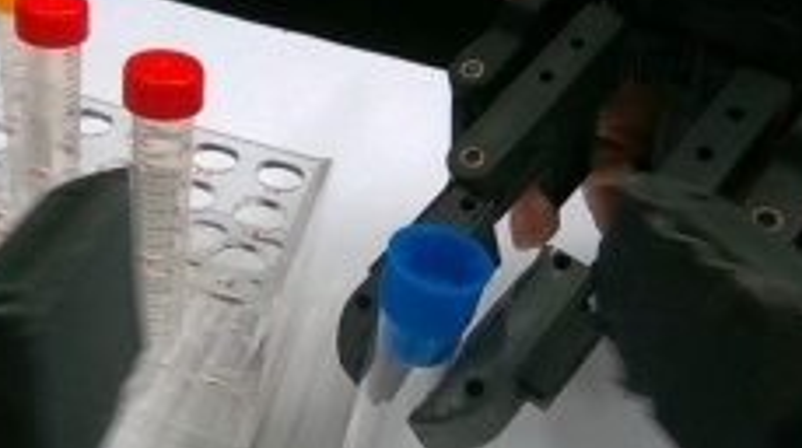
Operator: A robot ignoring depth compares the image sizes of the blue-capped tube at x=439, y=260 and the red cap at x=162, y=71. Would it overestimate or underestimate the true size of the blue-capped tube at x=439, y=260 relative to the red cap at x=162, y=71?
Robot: overestimate
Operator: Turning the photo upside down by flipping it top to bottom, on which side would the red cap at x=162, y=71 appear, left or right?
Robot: left
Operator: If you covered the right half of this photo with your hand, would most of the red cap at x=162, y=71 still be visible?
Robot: yes
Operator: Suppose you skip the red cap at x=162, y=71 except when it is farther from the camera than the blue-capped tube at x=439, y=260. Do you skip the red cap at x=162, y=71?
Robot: no
